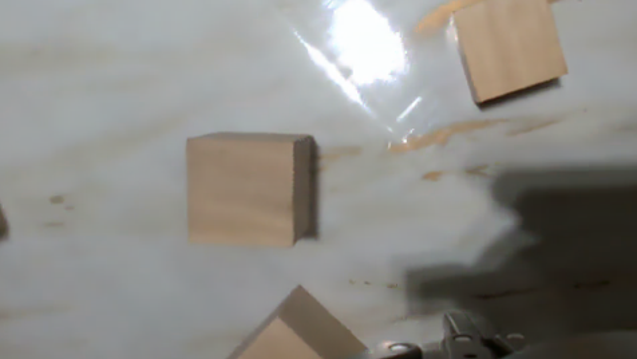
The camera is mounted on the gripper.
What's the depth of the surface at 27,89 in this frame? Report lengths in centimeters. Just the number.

41.6

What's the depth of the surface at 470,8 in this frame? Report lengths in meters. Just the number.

0.317

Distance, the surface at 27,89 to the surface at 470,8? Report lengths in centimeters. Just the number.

29.0

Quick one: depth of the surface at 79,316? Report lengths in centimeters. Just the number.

42.9

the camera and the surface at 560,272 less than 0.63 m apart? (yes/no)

Yes.

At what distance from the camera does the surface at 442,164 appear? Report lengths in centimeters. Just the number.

37.6

